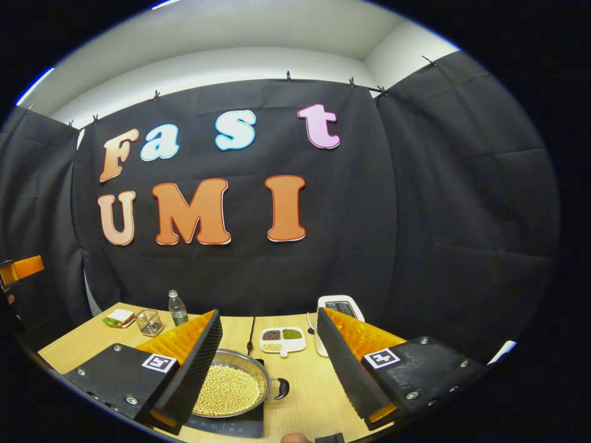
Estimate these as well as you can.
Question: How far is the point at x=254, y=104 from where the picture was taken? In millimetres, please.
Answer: 787

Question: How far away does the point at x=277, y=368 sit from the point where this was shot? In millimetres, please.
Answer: 427

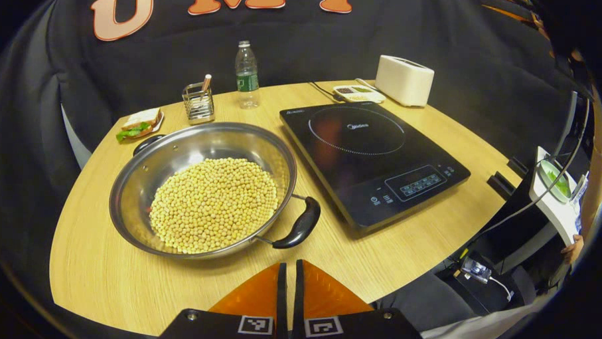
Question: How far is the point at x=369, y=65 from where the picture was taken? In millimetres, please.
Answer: 857

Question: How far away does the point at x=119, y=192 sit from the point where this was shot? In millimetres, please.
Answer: 230

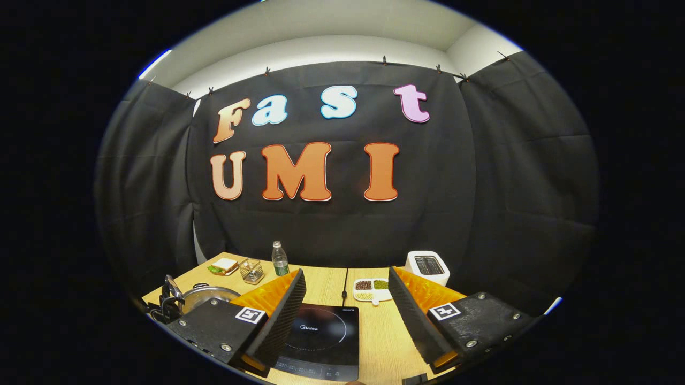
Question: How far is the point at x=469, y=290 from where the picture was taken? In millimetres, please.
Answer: 667

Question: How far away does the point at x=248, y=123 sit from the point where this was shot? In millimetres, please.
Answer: 798

